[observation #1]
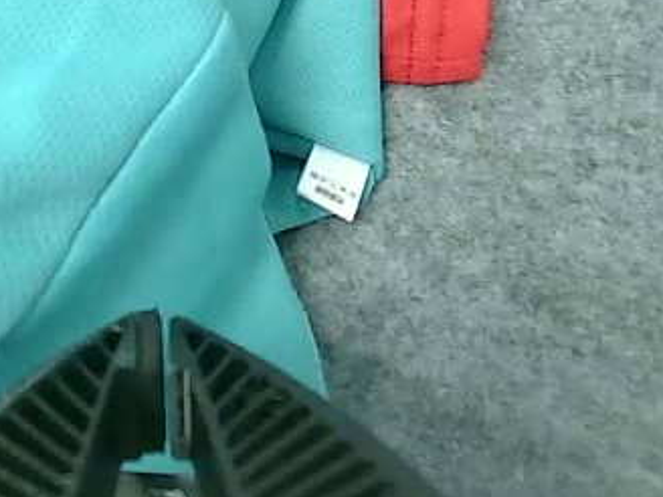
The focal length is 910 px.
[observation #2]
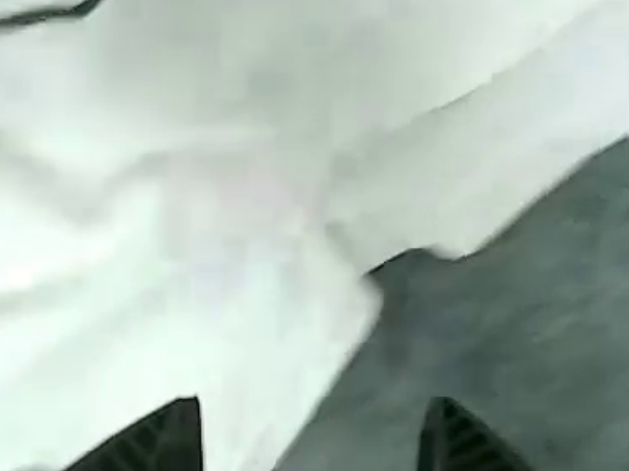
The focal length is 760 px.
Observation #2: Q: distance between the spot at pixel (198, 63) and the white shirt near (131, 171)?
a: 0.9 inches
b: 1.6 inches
b

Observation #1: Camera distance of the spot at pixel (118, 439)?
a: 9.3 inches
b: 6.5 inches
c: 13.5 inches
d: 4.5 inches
d

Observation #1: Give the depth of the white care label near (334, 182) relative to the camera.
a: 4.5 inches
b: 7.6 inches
b

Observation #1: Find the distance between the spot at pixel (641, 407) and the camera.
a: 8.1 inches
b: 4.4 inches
a

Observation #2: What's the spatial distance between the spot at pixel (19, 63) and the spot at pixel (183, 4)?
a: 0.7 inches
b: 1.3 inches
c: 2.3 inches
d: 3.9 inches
c

